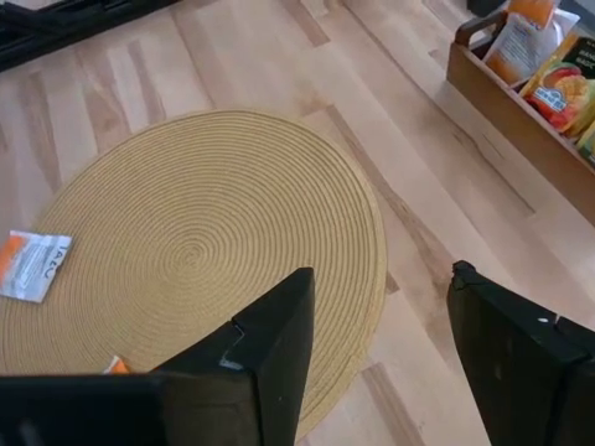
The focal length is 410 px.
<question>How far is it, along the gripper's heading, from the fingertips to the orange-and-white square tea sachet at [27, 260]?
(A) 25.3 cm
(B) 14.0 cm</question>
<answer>A</answer>
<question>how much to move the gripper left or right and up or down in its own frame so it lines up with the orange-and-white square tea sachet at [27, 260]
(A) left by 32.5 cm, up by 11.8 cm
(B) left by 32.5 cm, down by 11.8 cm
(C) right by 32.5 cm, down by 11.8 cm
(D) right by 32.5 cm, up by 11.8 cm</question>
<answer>B</answer>
